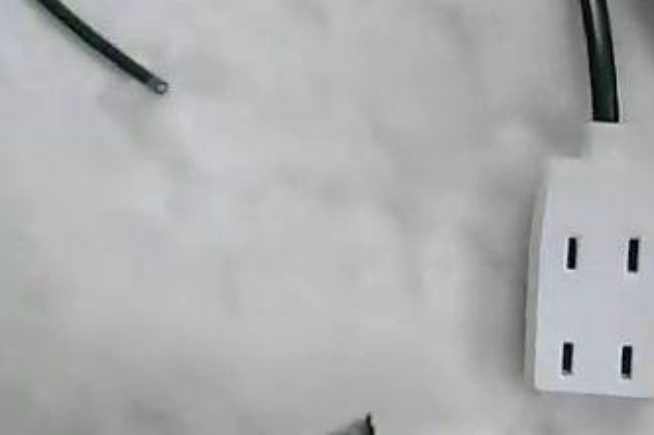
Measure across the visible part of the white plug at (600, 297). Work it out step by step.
Actual size ≈ 4.7 cm
Endpoints: (596, 393), (608, 161)
Size in the image = sqrt((608 - 596)^2 + (393 - 161)^2) = 232 px
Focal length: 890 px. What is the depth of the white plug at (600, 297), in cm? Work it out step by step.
Depth = focal length * actual size / size in the image = 890 * 4.7 / 232 = 18.0 cm
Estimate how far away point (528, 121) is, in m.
0.176
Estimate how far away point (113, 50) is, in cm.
18.2
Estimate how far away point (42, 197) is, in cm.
19.3
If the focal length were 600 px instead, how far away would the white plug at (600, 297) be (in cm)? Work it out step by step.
Depth = focal length * actual size / size in the image = 600 * 4.7 / 232 = 12.2 cm
